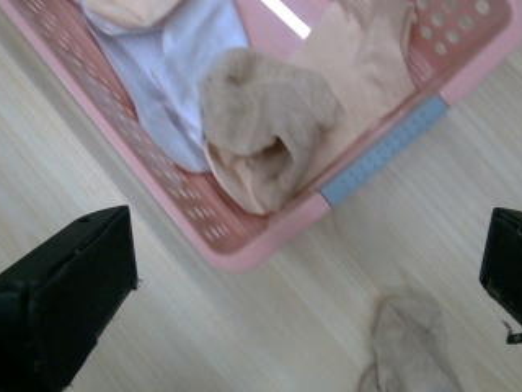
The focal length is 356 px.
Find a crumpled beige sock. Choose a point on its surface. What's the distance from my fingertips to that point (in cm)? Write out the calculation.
Where the fingertips would meet: pixel (303, 216), depth ≈ 11.2 cm
Crumpled beige sock: pixel (263, 124), depth ≈ 22.0 cm
Forward = object depth - fingertip depth = 22.0 - 11.2 = 10.8 cm
Right of the fingertips ≈ -1.6 cm
Down from the fingertips ≈ -5.0 cm
Total distance = √(forward² + right² + down²) = √(10.8² + (-1.6)² + (-5.0)²) = 12.0 cm
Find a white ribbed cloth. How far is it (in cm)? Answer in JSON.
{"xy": [177, 74], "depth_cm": 23.3}
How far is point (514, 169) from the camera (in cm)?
26.1
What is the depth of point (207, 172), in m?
0.260
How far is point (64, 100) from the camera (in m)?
0.268
